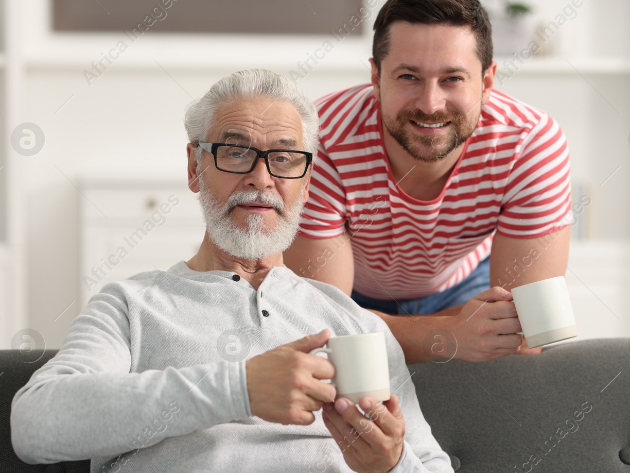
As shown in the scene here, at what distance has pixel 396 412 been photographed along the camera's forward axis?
3.62 feet

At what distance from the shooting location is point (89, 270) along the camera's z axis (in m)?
3.34

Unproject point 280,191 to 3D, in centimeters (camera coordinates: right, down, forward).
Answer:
(-7, -9, 141)

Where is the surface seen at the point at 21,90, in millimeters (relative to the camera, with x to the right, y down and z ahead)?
(-1388, -691, 3442)

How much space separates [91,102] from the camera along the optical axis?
11.9 feet

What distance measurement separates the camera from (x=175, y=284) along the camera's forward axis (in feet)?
4.53

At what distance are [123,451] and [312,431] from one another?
0.35 m

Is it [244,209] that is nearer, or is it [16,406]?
[16,406]

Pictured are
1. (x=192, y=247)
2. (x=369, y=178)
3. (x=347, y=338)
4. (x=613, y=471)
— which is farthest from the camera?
(x=192, y=247)

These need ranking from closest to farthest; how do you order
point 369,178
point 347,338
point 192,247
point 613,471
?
1. point 347,338
2. point 613,471
3. point 369,178
4. point 192,247

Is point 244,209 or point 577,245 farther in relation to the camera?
point 577,245

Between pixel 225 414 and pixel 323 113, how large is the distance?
97cm

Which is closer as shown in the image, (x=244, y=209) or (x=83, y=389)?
(x=83, y=389)

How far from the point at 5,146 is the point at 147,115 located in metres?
0.68

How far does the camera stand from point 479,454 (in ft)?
4.59

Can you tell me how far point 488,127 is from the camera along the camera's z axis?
167 cm

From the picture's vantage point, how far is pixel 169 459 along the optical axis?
1.17 m

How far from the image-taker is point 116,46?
11.7 feet

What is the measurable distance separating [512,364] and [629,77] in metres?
2.92

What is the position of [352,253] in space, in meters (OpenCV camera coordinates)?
(0.10, 0.04, 1.87)

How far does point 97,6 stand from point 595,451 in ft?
10.4

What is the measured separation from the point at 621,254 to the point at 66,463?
306cm

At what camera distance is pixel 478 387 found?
1451 millimetres
